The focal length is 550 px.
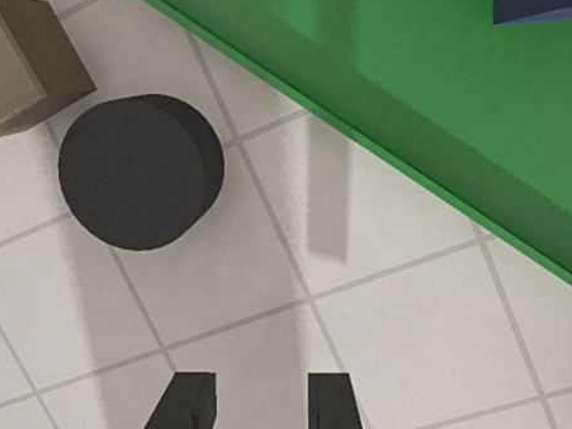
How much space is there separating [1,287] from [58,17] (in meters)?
0.093

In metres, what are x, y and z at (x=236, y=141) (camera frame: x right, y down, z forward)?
(-0.014, -0.021, 0.160)

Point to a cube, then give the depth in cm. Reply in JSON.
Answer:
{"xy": [1, 66], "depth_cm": 13.4}

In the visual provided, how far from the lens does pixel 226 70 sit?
0.155 metres

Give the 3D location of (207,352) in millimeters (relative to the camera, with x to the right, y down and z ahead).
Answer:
(-26, 45, 181)

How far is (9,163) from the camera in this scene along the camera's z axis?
173 millimetres

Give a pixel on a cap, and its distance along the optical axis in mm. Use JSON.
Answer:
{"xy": [140, 170], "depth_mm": 145}

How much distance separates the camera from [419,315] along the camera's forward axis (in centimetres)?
16.7

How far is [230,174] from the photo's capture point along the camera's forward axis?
0.535 feet

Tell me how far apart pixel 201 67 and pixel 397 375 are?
111 millimetres

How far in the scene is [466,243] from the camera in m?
0.158

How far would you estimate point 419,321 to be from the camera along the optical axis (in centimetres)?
16.7

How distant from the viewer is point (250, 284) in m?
0.172

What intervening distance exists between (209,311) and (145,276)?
0.078 feet

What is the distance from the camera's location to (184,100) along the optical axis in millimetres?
159

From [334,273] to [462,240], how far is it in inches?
1.51
